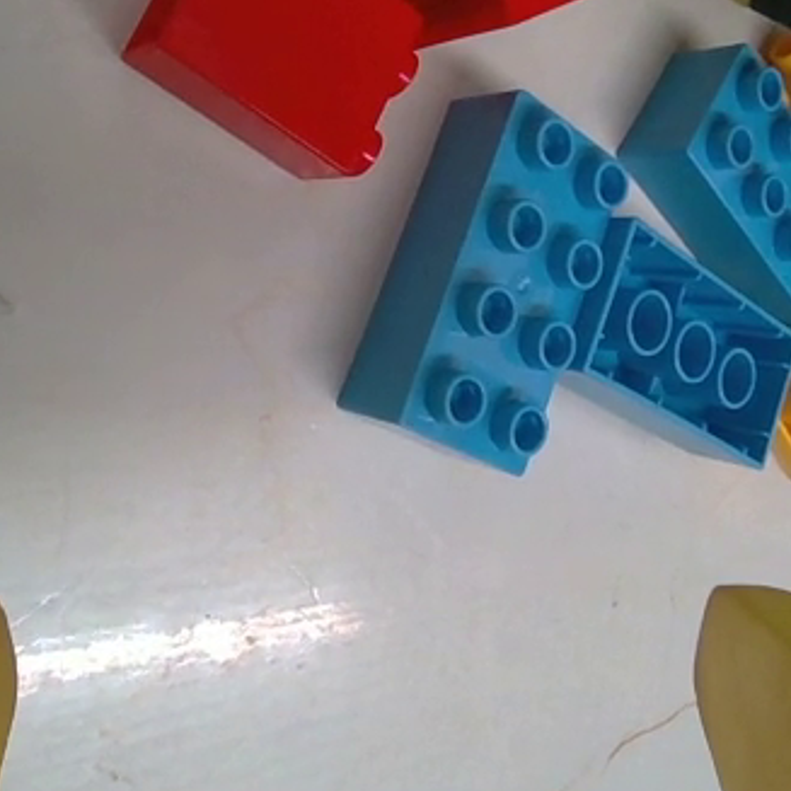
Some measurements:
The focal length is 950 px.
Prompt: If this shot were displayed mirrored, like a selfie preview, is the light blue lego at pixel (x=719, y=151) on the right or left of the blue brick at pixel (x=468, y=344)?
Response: Left.

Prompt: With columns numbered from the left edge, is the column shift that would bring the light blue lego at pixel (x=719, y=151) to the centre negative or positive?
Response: Negative.

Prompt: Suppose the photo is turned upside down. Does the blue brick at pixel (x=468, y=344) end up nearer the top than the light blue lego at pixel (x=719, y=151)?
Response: Yes.

